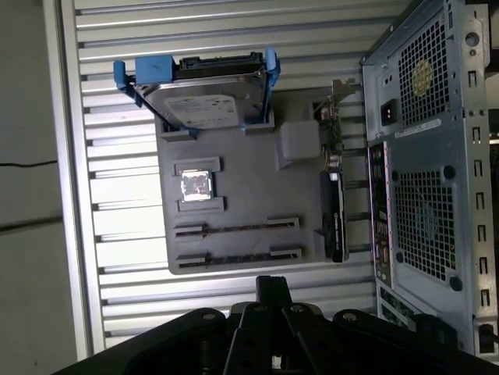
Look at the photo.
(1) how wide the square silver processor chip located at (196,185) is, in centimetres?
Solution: Roughly 3.6 centimetres.
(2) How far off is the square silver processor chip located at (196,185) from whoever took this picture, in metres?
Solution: The camera is 0.358 metres from the square silver processor chip located at (196,185).
